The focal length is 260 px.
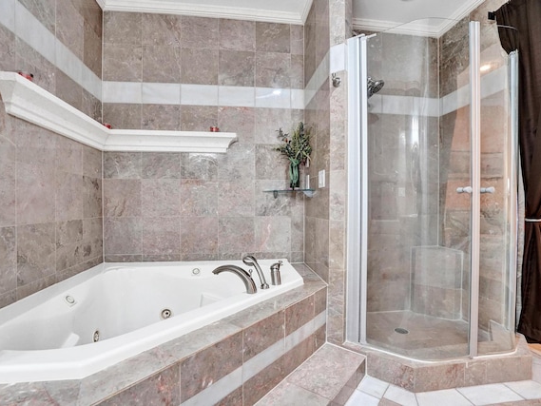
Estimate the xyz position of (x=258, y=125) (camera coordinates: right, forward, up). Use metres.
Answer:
(-0.10, 2.16, 0.65)

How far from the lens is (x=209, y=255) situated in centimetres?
212

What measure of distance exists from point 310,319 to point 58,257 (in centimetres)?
148

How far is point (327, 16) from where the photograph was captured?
5.48ft

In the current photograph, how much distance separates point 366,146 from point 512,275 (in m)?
1.17

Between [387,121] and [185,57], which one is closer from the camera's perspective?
[387,121]

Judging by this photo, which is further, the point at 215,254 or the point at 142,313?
the point at 215,254

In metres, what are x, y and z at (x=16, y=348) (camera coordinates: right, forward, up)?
(-0.97, 1.00, -0.56)

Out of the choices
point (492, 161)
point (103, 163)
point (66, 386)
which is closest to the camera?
point (66, 386)

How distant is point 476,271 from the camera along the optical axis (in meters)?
1.46

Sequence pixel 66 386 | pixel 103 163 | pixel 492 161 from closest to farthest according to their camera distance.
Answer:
1. pixel 66 386
2. pixel 492 161
3. pixel 103 163

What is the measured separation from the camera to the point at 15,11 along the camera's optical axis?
1239 mm

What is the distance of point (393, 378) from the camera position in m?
1.39

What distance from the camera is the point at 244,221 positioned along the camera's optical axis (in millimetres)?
2155

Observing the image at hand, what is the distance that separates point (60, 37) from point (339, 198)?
196 centimetres

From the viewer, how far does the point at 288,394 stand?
3.70 ft

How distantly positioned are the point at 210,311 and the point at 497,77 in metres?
2.11

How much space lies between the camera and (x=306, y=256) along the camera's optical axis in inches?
83.2

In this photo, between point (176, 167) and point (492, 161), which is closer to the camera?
point (492, 161)

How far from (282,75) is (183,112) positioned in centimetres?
89

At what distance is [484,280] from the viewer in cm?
160

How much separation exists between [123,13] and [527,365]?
3.56m

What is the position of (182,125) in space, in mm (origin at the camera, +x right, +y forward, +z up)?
(-717, 2106, 626)
